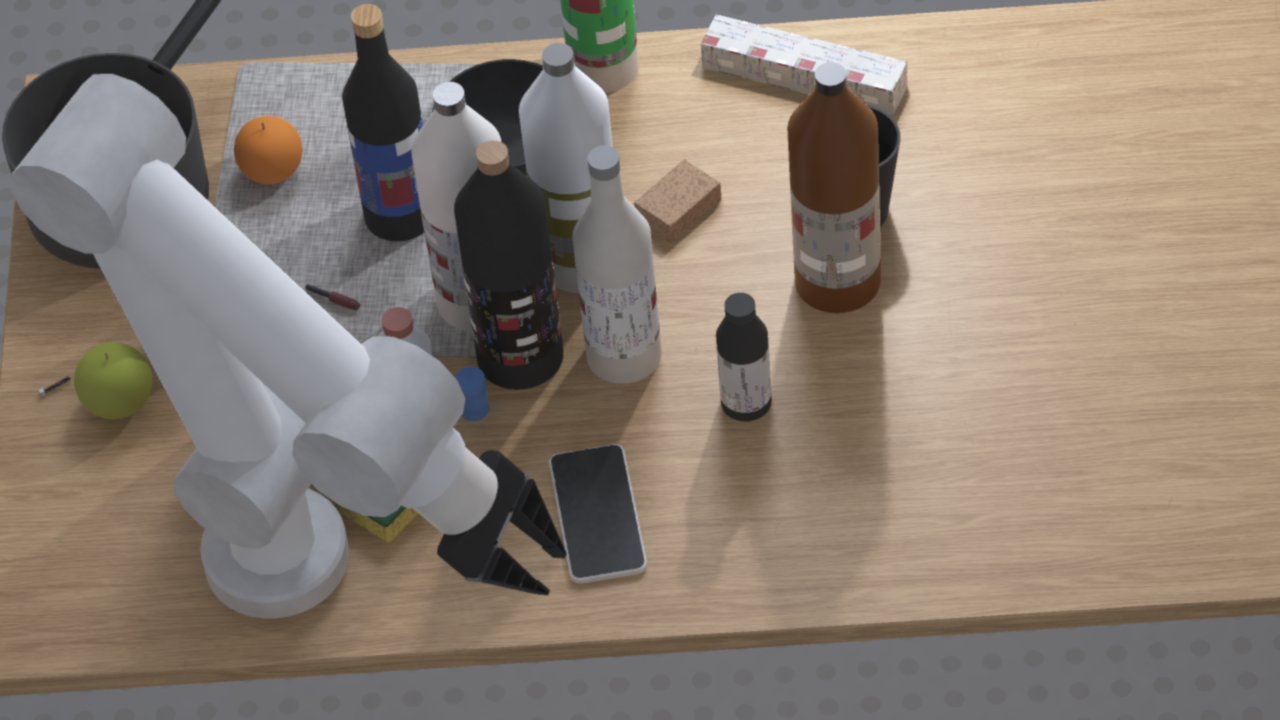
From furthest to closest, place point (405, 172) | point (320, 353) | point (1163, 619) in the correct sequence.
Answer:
1. point (405, 172)
2. point (1163, 619)
3. point (320, 353)

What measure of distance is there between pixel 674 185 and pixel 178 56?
536mm

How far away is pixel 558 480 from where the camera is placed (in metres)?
3.82

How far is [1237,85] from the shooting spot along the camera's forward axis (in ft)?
13.43

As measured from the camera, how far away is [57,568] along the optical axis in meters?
3.80

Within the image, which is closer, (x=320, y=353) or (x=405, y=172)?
(x=320, y=353)

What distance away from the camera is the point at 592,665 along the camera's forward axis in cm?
480.4

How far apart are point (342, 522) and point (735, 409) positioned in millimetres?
404

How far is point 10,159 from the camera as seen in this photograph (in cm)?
398.3

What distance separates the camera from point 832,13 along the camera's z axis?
17.886 feet

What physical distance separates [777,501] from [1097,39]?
688mm

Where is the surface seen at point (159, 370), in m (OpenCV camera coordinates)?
(-0.436, 0.010, 3.537)

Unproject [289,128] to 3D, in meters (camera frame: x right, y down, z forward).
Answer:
(-0.365, -0.241, 4.060)

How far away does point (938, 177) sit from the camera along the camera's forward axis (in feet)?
13.26

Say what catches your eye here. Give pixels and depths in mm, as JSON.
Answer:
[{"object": "box", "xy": [679, 200], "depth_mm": 4007}]

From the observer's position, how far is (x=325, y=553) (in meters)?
3.75

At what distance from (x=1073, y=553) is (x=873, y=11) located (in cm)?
183.9

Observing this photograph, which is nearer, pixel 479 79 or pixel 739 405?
pixel 739 405
